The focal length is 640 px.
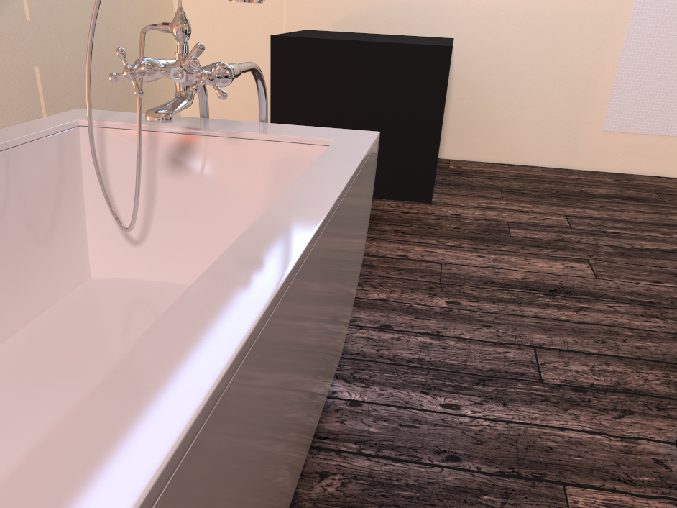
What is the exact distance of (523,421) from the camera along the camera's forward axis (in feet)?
5.25

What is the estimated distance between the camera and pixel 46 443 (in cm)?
44

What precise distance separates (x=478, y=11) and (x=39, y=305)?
3.41 m

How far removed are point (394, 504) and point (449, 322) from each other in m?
0.86

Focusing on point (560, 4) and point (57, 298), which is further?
point (560, 4)

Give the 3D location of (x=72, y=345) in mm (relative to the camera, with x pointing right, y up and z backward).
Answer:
(-535, -183, -1277)

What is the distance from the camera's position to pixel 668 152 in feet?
13.5

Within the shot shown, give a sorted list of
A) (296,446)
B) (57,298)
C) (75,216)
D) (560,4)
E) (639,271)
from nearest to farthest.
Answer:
(296,446) < (57,298) < (75,216) < (639,271) < (560,4)

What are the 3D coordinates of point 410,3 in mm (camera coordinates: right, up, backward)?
(445, 1556, -4052)

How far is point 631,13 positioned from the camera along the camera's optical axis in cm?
385

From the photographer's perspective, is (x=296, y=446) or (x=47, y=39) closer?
(x=296, y=446)

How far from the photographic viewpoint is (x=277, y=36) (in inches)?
125

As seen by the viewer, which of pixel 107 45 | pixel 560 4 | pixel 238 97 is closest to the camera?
pixel 107 45

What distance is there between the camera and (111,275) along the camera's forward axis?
5.21ft

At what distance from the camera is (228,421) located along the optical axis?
0.56 m

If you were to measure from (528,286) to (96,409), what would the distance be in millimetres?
2120

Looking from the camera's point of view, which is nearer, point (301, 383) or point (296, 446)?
point (301, 383)

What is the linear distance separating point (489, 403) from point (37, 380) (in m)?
1.09

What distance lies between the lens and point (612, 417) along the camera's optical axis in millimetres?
1631

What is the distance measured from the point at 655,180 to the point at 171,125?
3.48 metres

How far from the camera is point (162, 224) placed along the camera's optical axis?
157cm

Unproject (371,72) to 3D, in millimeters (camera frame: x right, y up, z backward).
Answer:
(159, 882, -3152)

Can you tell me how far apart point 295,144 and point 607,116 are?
127 inches
